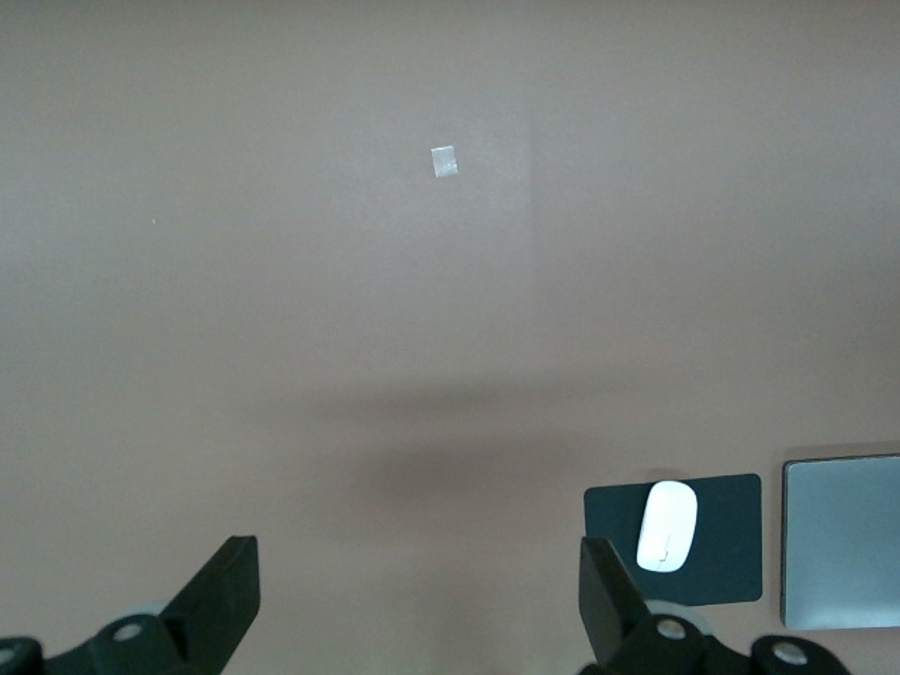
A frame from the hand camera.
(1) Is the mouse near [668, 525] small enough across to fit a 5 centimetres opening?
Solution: no
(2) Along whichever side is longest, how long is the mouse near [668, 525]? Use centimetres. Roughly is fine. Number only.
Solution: 11
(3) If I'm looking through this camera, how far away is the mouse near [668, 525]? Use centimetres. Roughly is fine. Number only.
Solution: 62
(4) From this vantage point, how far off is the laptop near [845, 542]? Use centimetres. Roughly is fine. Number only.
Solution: 64
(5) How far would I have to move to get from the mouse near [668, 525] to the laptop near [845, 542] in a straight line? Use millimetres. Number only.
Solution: 215
